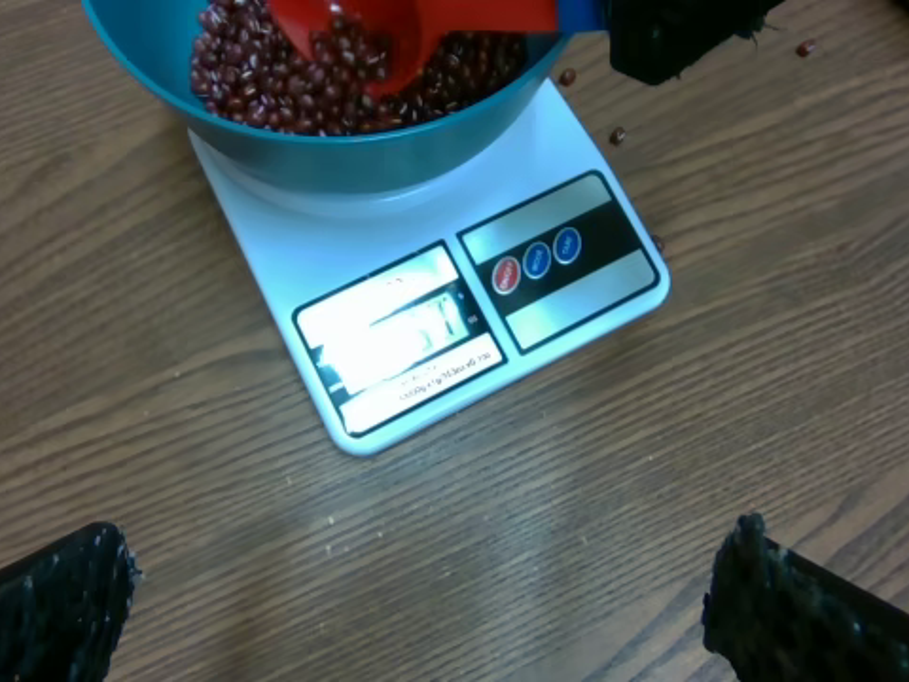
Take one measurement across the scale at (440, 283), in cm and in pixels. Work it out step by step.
Actual size ≈ 15.0 cm
Edge pixels: (267, 301), (589, 140)
Size in the image = sqrt((589 - 267)^2 + (301 - 140)^2) = 360 px
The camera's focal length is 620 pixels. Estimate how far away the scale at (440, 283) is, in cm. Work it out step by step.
Distance = focal length * actual size / size in the image = 620 * 15.0 / 360 = 25.8 cm
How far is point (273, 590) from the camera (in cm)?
23.0
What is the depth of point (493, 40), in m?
0.237
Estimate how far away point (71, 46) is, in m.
0.300
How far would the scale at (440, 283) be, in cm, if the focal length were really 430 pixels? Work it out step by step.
Distance = focal length * actual size / size in the image = 430 * 15.0 / 360 = 17.9 cm
